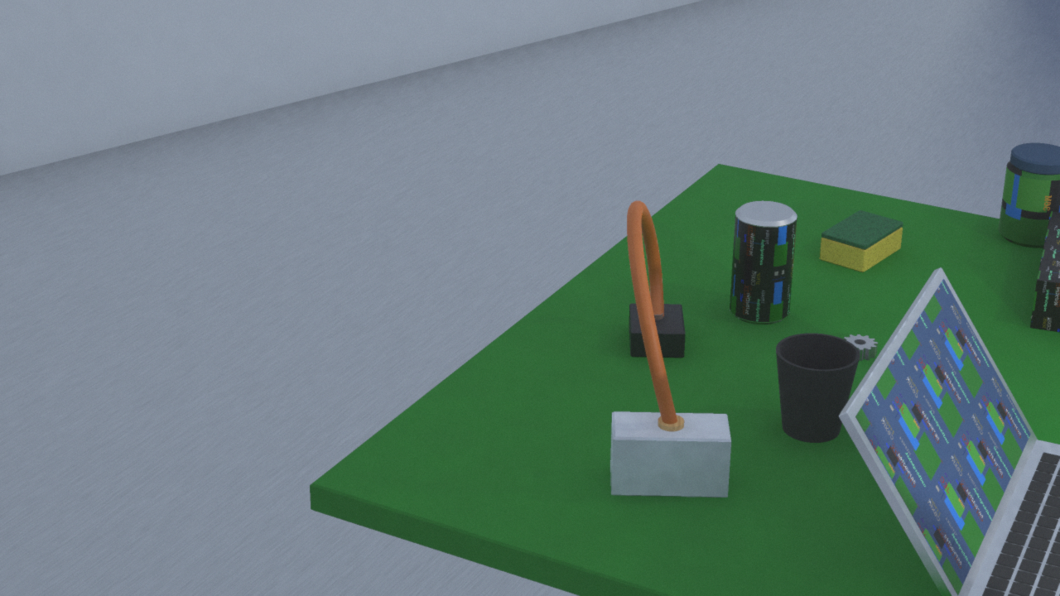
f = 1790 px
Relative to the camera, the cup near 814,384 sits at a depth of 1.68 metres.
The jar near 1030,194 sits 2.12 metres from the camera.
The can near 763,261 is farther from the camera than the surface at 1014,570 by 0.41 metres.
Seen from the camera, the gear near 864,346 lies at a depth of 1.88 metres.
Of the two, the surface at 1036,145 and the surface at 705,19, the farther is the surface at 705,19.
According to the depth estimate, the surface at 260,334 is 3.71 metres from the camera.
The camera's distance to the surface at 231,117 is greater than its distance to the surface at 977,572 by 3.41 metres.
